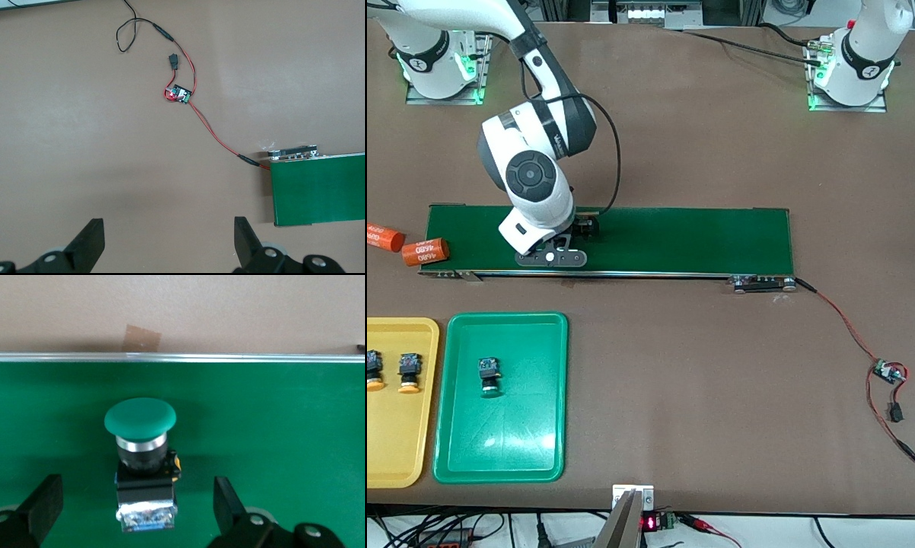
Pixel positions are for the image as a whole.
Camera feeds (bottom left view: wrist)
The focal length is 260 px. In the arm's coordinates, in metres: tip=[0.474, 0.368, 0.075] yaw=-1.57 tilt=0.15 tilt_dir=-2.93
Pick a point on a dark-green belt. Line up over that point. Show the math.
Dark-green belt: at (289, 428)
Spot straight below the gripper: (140, 483)
Offset right in the image ≈ 0.098 m
Offset up in the image ≈ 0.031 m
Image right, in the arm's axes = (cos(yaw), sin(yaw)) = (cos(-1.57), sin(-1.57)) = (0.001, -1.000)
Image up, in the arm's axes = (-sin(yaw), cos(yaw)) = (1.000, 0.001)
Move = offset right · image right + offset up · image up = 0.098 · (0.001, -1.000) + 0.031 · (1.000, 0.001) = (0.031, -0.098) m
New position = tip + move = (0.474, 0.368) + (0.031, -0.098) = (0.505, 0.270) m
Length of the move = √(0.031² + (-0.098)²) = 0.103 m
Already lined up (within 0.02 m)? 0.103 ≥ 0.02, so no
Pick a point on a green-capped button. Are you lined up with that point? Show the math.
Green-capped button: at (140, 455)
Spot straight below the gripper: (140, 483)
Offset right in the image ≈ 0.001 m
Offset up in the image ≈ 0.028 m
Image right, in the arm's axes = (cos(yaw), sin(yaw)) = (cos(-1.57), sin(-1.57)) = (0.001, -1.000)
Image up, in the arm's axes = (-sin(yaw), cos(yaw)) = (1.000, 0.001)
Move = offset right · image right + offset up · image up = 0.001 · (0.001, -1.000) + 0.028 · (1.000, 0.001) = (0.028, -0.001) m
New position = tip + move = (0.474, 0.368) + (0.028, -0.001) = (0.502, 0.367) m
Length of the move = √(0.028² + (-0.001)²) = 0.028 m
Lined up (within 0.02 m)? 0.028 ≥ 0.02, so no
